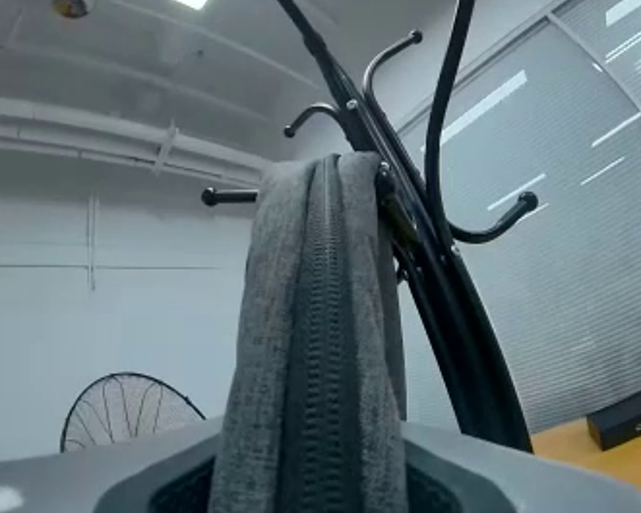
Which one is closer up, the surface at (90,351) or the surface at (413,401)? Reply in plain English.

The surface at (90,351) is nearer.

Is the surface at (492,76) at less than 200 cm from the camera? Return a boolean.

True

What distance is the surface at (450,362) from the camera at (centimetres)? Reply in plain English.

Roughly 21 cm from the viewpoint.

